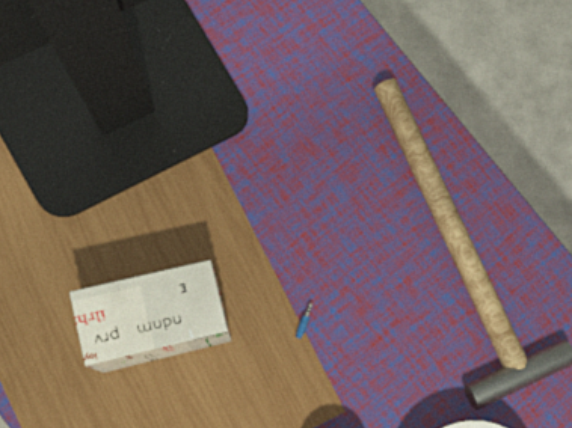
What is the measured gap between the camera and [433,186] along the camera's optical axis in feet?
2.364

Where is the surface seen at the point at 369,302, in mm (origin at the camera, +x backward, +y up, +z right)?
(-711, -86, 81)

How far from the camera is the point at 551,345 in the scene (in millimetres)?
685

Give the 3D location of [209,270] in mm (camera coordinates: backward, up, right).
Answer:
(-641, -49, -65)

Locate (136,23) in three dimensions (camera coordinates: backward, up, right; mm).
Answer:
(-775, 185, -145)

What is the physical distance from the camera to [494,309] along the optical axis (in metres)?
0.686

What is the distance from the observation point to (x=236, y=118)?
74.9 centimetres

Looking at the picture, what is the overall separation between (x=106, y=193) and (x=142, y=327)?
0.157m

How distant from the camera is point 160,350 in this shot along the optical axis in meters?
0.638

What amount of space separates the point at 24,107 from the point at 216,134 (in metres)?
0.180

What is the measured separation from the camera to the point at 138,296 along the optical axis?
0.633m

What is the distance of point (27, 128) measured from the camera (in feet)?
2.427

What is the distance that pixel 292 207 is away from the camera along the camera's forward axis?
2.418 ft

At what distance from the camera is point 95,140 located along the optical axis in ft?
2.422
